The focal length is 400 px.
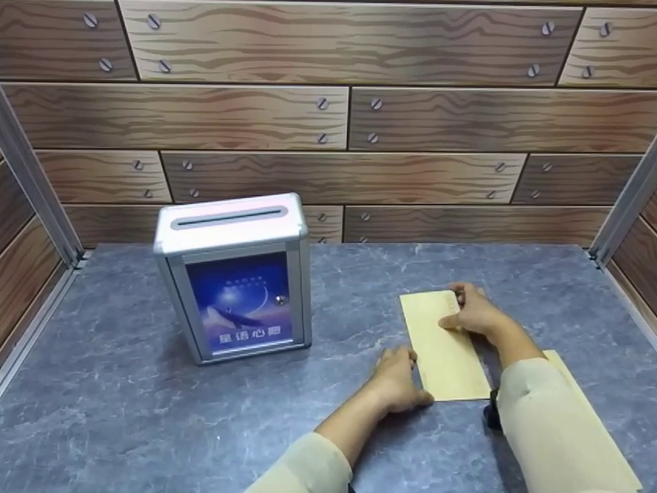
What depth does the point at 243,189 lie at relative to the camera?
811mm

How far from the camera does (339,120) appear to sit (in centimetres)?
71.5

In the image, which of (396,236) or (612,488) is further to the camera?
(396,236)

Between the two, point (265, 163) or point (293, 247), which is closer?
point (293, 247)

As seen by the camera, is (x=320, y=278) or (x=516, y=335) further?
(x=320, y=278)

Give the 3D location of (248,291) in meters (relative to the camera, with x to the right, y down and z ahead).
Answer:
(-0.116, 0.064, 0.587)

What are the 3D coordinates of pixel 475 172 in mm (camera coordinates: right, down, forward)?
(294, -149, 796)

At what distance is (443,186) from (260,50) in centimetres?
43.3

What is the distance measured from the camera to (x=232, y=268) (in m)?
0.55

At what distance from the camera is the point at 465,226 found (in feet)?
2.92

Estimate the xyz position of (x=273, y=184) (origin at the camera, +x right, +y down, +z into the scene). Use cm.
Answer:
(-11.0, -12.6, 80.8)

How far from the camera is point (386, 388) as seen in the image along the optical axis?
1.812 ft

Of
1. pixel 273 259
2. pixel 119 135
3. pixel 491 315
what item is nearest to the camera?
pixel 273 259

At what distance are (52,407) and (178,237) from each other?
14.35 inches

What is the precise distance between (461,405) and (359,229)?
40.8 centimetres

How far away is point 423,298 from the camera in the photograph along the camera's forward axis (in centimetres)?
78.8

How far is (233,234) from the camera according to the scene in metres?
0.53

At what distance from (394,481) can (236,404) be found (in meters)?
0.26

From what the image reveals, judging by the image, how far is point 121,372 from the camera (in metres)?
0.68

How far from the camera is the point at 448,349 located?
2.337 ft

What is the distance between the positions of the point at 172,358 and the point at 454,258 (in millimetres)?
596

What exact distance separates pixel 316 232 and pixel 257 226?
365 millimetres

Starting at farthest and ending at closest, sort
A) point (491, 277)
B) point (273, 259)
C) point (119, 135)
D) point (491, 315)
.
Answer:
1. point (491, 277)
2. point (119, 135)
3. point (491, 315)
4. point (273, 259)
